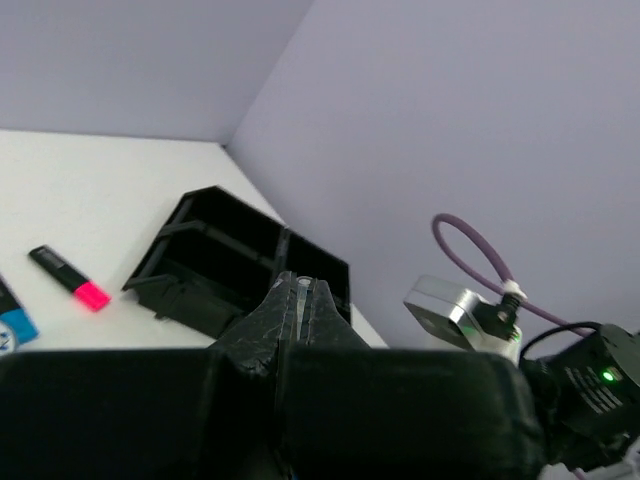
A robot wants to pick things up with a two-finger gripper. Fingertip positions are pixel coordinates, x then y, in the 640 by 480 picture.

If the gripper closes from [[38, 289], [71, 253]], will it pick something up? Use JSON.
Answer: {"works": true}

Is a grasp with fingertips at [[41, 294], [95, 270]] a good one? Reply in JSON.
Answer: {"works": true}

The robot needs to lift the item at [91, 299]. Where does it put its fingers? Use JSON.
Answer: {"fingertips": [[52, 289], [83, 271]]}

